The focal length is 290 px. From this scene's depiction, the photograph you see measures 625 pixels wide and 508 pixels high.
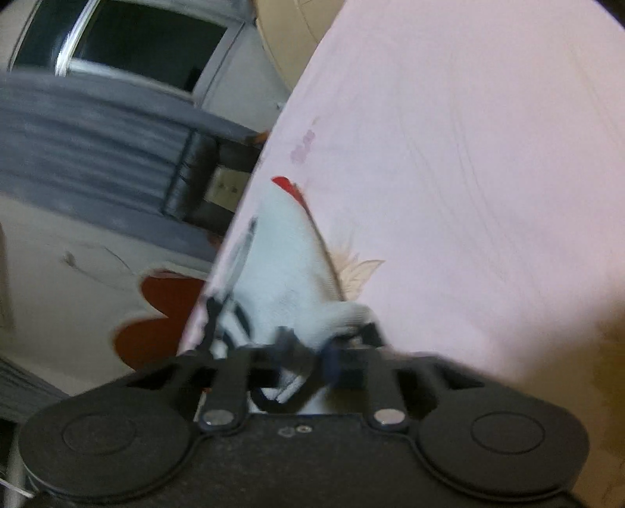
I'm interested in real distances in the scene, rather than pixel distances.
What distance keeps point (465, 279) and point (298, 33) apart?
1651 millimetres

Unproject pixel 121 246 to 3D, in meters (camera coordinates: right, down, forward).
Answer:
(-1.136, -0.128, 1.535)

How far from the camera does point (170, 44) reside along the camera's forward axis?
1.119 meters

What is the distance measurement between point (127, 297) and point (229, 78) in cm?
150.0

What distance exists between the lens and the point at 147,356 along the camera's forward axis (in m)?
1.874

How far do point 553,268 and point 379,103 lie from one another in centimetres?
15.4

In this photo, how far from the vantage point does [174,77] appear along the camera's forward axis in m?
1.224

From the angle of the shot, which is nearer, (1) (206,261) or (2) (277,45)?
(2) (277,45)

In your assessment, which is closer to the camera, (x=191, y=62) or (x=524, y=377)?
(x=524, y=377)

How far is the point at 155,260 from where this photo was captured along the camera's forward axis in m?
1.633

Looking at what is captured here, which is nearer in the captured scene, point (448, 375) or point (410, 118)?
point (448, 375)

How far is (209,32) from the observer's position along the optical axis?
3.801ft

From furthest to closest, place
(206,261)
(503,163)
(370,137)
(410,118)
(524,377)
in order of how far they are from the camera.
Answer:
(206,261) > (370,137) > (410,118) > (503,163) > (524,377)

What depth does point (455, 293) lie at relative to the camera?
104 millimetres

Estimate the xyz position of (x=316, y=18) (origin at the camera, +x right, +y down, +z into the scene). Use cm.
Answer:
(5.7, -134.2, 114.4)

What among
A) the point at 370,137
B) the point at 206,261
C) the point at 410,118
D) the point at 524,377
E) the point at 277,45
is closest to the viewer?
the point at 524,377

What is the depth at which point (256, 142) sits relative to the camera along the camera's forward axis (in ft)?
3.845

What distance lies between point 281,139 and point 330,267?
0.769ft

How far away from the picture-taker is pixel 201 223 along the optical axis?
1313 mm

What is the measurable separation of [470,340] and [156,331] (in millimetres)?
2071

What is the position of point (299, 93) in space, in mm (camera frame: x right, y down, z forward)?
(-9, -229, 337)

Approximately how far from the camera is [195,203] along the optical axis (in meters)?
1.280

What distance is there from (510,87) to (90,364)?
8.859 feet
